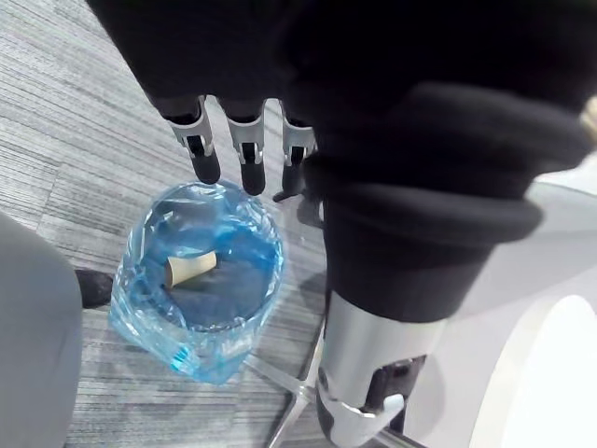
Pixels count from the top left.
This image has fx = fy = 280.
Camera distance of point [229, 107]?
=> Depth: 10.8 cm.
Find out if point [270, 394] is farther than 200 cm from the camera
Answer yes or no.
=> No.
The brown cardboard tube at [190, 269] further away than point [367, 381]? Answer yes or no.
=> Yes.
How far would I have to move to get from the brown cardboard tube at [190, 269] to point [229, 107] in a straight line?
=> 46.6 cm
